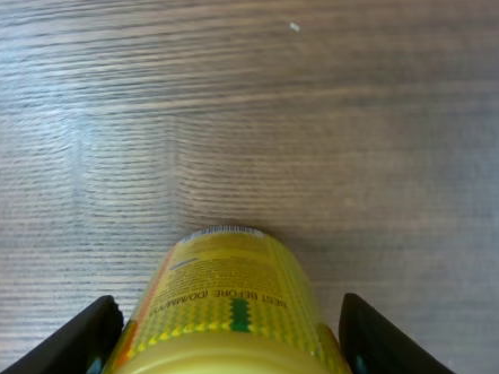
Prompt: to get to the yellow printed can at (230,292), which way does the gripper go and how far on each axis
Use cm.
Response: right 0.1 centimeters / up 1.6 centimeters / back 0.9 centimeters

